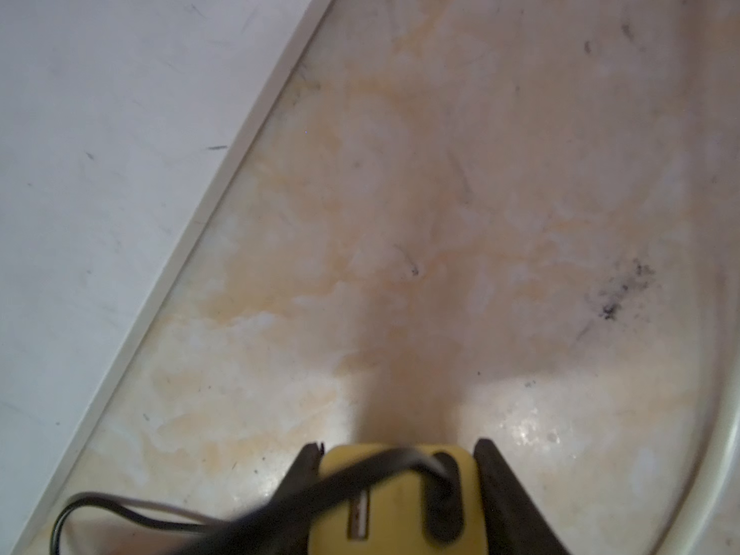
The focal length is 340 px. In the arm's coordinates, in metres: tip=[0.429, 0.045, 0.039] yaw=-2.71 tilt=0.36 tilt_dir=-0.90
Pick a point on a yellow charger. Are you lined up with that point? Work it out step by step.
Yellow charger: pixel (399, 552)
Where the gripper would land: (396, 472)
Offset right in the image ≈ 0.003 m
Offset up in the image ≈ 0.001 m
Image right, in the arm's axes = (cos(yaw), sin(yaw)) = (cos(-2.71), sin(-2.71)) = (-0.908, -0.418)
Image up, in the arm's axes = (-sin(yaw), cos(yaw)) = (0.418, -0.908)
Move = offset right × image right + offset up × image up = 0.003 × (-0.908, -0.418) + 0.001 × (0.418, -0.908) = (-0.002, -0.002) m
New position = tip + move = (0.429, 0.045) + (-0.002, -0.002) = (0.427, 0.043) m
Distance to move = √((-0.002)² + (-0.002)²) = 0.003 m
Lined up (within 0.02 m)? 0.003 < 0.02, so yes
